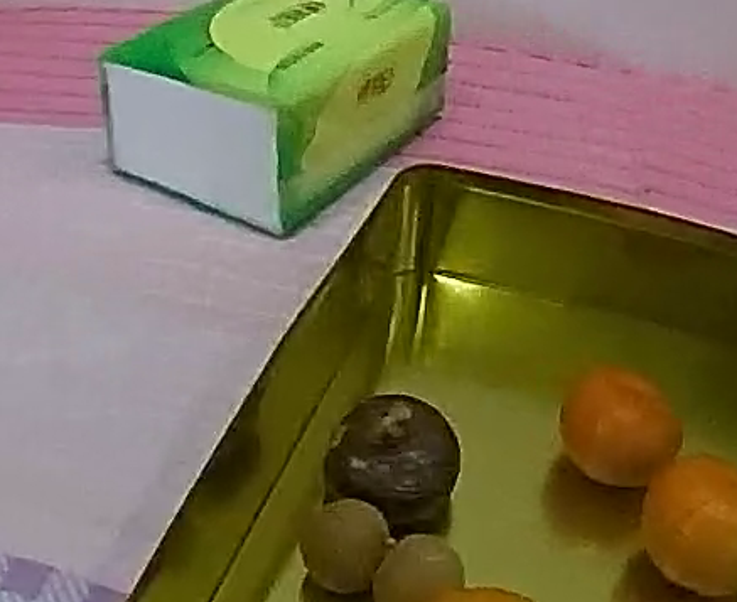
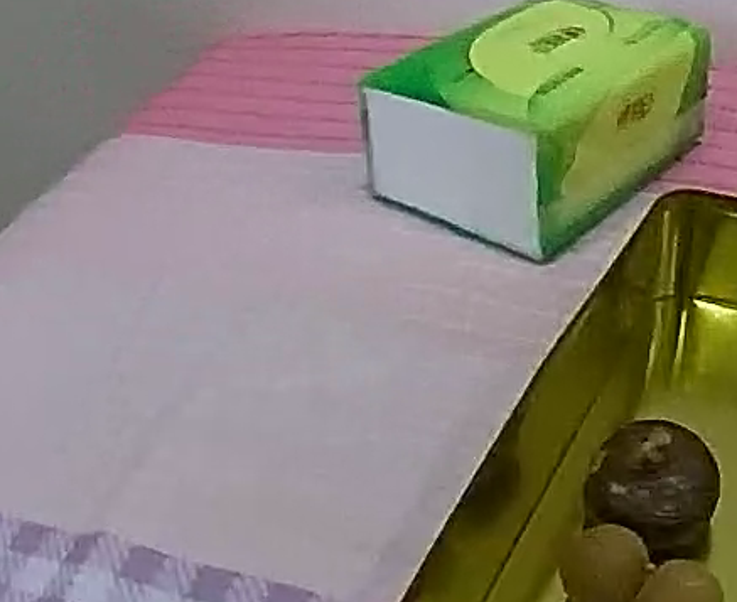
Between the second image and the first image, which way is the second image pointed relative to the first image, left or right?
left
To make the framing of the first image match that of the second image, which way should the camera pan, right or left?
left
